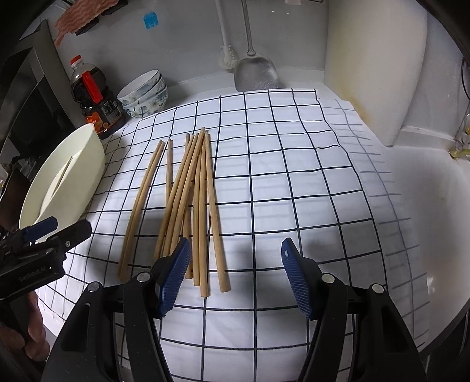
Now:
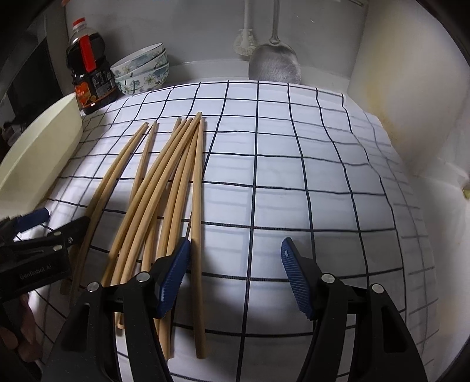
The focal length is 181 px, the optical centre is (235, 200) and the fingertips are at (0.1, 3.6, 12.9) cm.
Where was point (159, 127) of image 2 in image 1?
[173, 143]
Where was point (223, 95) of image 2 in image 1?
[218, 109]
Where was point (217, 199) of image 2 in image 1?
[226, 187]
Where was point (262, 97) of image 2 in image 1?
[249, 105]
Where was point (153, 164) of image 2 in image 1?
[178, 172]
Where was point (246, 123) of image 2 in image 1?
[239, 130]
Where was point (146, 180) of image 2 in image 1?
[175, 184]
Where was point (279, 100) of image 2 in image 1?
[263, 106]
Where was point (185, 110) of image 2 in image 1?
[190, 126]
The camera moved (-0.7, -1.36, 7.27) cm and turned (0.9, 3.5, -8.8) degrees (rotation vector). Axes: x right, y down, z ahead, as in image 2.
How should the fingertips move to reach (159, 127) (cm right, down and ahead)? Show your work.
In image 1: (173, 143)
Lens distortion: too large to triangulate
Estimated depth ≈ 21.3 cm
Right of the camera ≈ -10.3 cm
Down from the camera ≈ -9.7 cm
Offset = (right, down, depth) − fingertips = (-10.3, -9.7, 21.3) − (0.1, 3.6, 12.9) = (-10.4, -13.3, 8.4) cm
If I closed now, would that point be between the fingertips? no
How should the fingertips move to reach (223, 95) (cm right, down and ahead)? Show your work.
In image 1: (218, 109)
Lens distortion: too large to triangulate
Estimated depth ≈ 23.8 cm
Right of the camera ≈ -1.9 cm
Down from the camera ≈ -15.8 cm
Offset = (right, down, depth) − fingertips = (-1.9, -15.8, 23.8) − (0.1, 3.6, 12.9) = (-2.0, -19.4, 10.9) cm
If I closed now, would that point be between the fingertips? no
